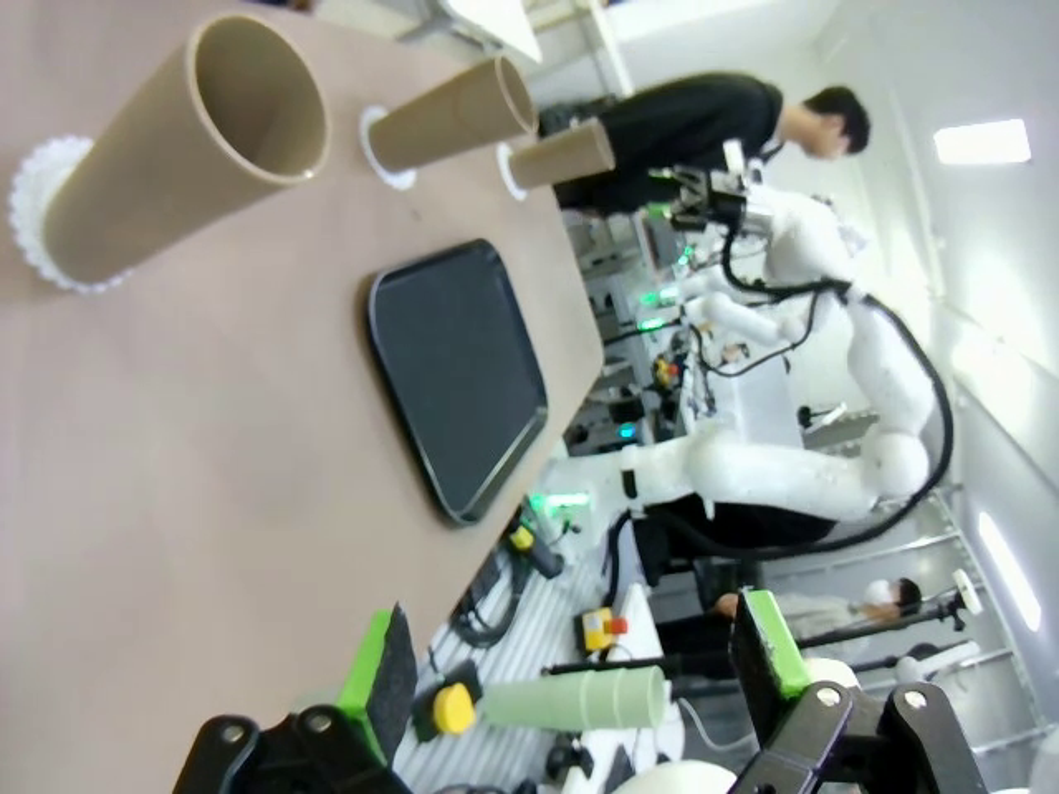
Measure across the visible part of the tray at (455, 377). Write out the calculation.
Actual size ≈ 26.4 cm
Edges: (420, 258), (501, 487)
Size in the image = √((501 - 420)² + (487 - 258)²) = 243 px
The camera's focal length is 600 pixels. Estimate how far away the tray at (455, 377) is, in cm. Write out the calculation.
Distance = focal length × actual size / size in the image = 600 × 26.4 / 243 = 65.2 cm
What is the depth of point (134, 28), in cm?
30.1
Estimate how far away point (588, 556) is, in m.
1.302
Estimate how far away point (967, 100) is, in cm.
242.3
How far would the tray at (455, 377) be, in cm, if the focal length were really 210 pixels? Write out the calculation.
Distance = focal length × actual size / size in the image = 210 × 26.4 / 243 = 22.8 cm
